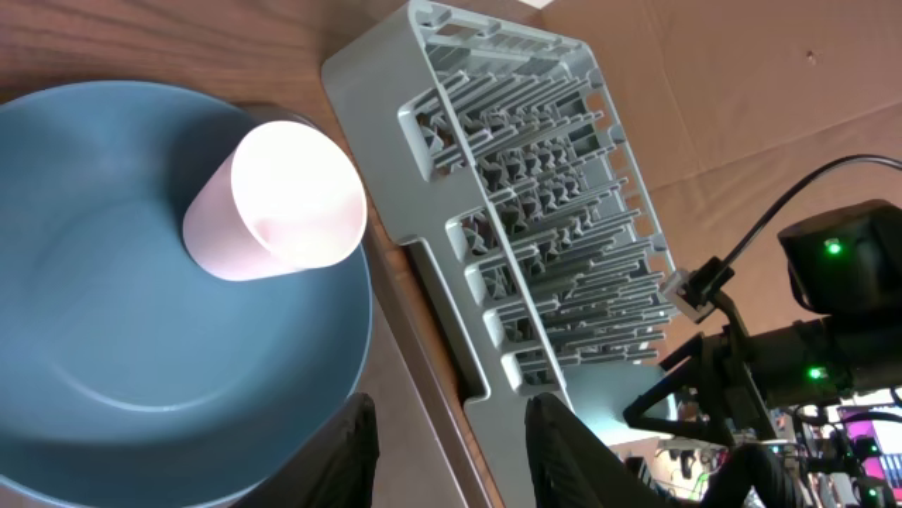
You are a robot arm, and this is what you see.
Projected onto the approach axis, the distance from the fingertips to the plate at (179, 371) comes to 119 mm.
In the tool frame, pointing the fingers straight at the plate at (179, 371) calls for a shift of 146 mm left and 91 mm down.
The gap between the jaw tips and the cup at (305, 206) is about 192 mm.
